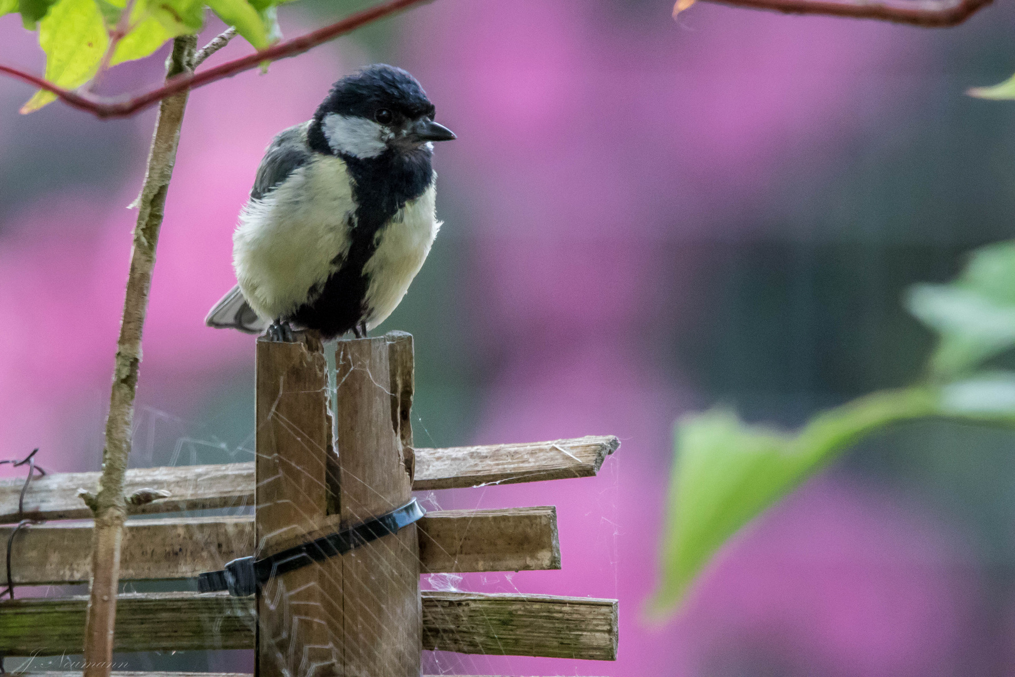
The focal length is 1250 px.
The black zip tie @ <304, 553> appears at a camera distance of 449 millimeters.
